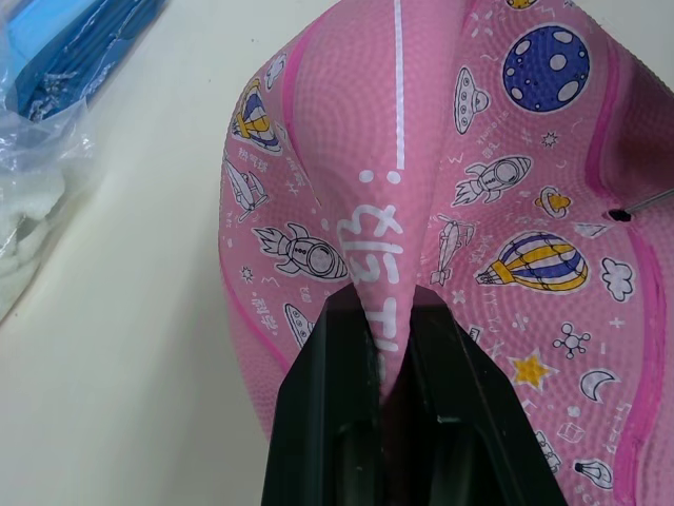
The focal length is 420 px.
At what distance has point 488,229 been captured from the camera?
124mm

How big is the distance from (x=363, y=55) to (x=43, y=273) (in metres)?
0.33

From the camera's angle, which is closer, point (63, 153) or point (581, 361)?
point (581, 361)

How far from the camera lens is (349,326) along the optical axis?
0.07 meters

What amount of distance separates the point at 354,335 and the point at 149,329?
0.762 ft

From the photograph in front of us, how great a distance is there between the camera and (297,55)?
84 mm

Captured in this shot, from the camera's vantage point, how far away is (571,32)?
11.4 centimetres

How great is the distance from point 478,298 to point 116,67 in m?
0.39

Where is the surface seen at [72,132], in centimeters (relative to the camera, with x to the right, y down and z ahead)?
(-22.3, -9.9, 34.0)

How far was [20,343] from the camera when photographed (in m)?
0.30

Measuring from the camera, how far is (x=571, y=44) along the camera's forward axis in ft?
0.38

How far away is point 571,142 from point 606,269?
42 mm

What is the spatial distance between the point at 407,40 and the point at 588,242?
7.3cm

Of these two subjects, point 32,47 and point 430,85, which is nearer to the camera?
point 430,85

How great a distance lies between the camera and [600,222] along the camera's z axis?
0.369 feet

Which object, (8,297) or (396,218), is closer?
(396,218)

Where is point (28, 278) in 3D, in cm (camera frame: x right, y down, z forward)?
(-22.9, 2.0, 30.0)

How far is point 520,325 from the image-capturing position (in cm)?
10.3

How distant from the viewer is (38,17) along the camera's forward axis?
13.62 inches

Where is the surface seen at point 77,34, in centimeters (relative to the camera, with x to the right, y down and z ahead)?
(-22.0, -18.2, 34.1)

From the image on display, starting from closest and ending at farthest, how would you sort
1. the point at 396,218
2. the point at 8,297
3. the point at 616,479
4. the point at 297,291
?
the point at 396,218 → the point at 616,479 → the point at 297,291 → the point at 8,297

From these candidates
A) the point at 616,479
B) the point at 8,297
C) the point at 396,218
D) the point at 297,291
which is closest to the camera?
the point at 396,218
